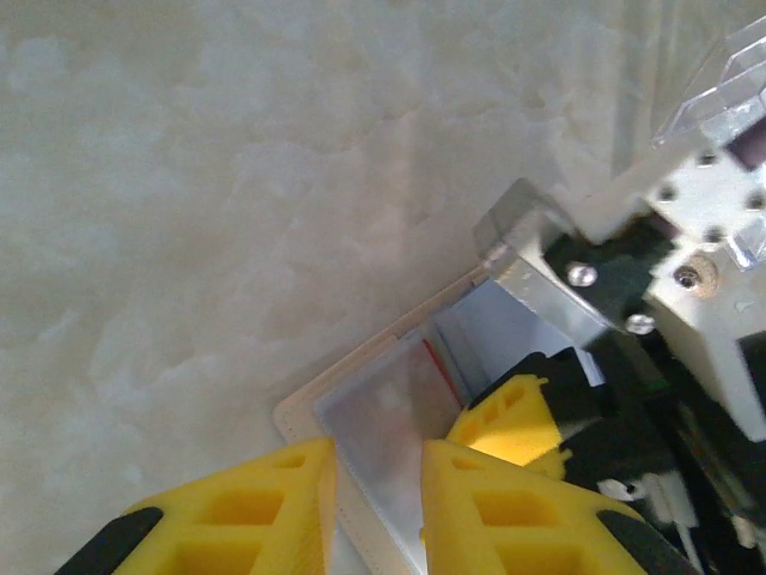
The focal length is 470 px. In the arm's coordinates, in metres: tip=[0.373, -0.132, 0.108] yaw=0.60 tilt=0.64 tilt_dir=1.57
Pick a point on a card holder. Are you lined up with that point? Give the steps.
Card holder: pixel (314, 401)
Where the gripper would land if lowered straight down: (282, 394)
Gap right in the picture ≈ 0.011 m
Gap up in the picture ≈ -0.003 m
Picture right, in the arm's axes = (cos(yaw), sin(yaw)) = (cos(0.60), sin(0.60)) = (0.825, 0.565)
Picture up, in the arm's axes = (-sin(yaw), cos(yaw)) = (-0.565, 0.825)
Move = gap right * picture right + gap up * picture up = 0.011 * (0.825, 0.565) + (-0.003) * (-0.565, 0.825) = (0.011, 0.004) m
New position = tip + move = (0.373, -0.132) + (0.011, 0.004) = (0.384, -0.128) m
Length of the move = sqrt(0.011^2 + 0.004^2) = 0.012 m
Lined up (within 0.02 m)? 0.012 < 0.02, so yes
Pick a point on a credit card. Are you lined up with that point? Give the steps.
Credit card: pixel (441, 363)
Where the gripper would land if lowered straight down: (282, 394)
Gap right in the picture ≈ 0.066 m
Gap up in the picture ≈ 0.010 m
Picture right, in the arm's axes = (cos(yaw), sin(yaw)) = (cos(0.60), sin(0.60)) = (0.825, 0.565)
Picture up, in the arm's axes = (-sin(yaw), cos(yaw)) = (-0.565, 0.825)
Move = gap right * picture right + gap up * picture up = 0.066 * (0.825, 0.565) + 0.010 * (-0.565, 0.825) = (0.049, 0.046) m
New position = tip + move = (0.373, -0.132) + (0.049, 0.046) = (0.422, -0.086) m
Length of the move = sqrt(0.049^2 + 0.046^2) = 0.067 m
Lined up (within 0.02 m)? 0.067 >= 0.02, so no
